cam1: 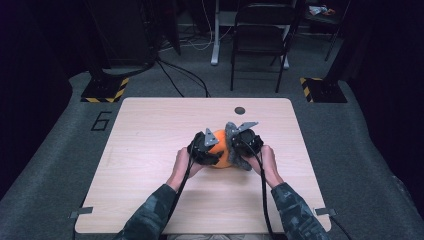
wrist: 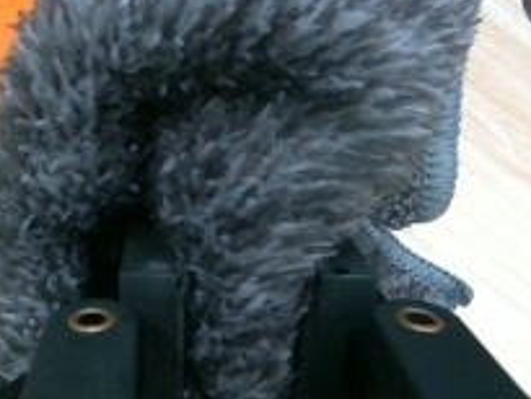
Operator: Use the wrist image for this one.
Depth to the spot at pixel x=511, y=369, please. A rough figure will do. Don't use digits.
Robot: twenty-two centimetres
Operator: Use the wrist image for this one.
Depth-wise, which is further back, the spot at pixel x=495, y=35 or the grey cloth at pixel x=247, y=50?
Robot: the spot at pixel x=495, y=35
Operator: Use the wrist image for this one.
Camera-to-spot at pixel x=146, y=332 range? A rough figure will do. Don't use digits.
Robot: seven centimetres
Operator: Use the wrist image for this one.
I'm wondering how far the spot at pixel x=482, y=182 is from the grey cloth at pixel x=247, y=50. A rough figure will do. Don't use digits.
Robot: twenty-one centimetres
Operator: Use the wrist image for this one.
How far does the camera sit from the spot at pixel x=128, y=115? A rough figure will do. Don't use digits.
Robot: six centimetres
